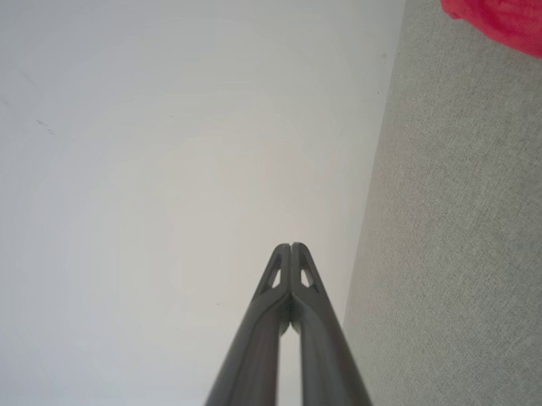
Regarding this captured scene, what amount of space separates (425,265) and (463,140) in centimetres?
9.9

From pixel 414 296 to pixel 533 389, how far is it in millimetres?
110

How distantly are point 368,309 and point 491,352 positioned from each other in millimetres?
203

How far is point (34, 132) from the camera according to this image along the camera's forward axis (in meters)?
0.48

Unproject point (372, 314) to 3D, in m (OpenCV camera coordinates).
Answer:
(0.125, 0.137, 0.324)

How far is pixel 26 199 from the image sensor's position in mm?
515

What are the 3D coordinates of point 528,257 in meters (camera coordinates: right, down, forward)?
(0.130, 0.027, 0.127)

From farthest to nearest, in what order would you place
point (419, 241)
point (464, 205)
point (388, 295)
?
point (388, 295) > point (419, 241) > point (464, 205)

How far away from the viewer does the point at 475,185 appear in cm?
16.4

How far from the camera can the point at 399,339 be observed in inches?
9.91

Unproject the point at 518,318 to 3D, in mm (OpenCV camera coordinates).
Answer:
(130, 61, 131)

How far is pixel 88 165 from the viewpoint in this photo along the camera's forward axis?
0.50 m

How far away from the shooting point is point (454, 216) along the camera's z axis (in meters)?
0.18

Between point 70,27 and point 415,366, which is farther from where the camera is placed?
point 70,27

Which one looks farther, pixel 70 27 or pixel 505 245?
pixel 70 27

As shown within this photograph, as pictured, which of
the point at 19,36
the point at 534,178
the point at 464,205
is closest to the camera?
the point at 534,178

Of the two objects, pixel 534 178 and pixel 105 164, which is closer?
pixel 534 178

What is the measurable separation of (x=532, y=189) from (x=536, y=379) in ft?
0.32

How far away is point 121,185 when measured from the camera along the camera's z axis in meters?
0.52

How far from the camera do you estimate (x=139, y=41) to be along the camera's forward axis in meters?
0.45

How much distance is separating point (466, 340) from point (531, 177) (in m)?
0.11

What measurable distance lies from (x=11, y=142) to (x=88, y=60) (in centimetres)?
19.8

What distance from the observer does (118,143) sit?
49.1 centimetres
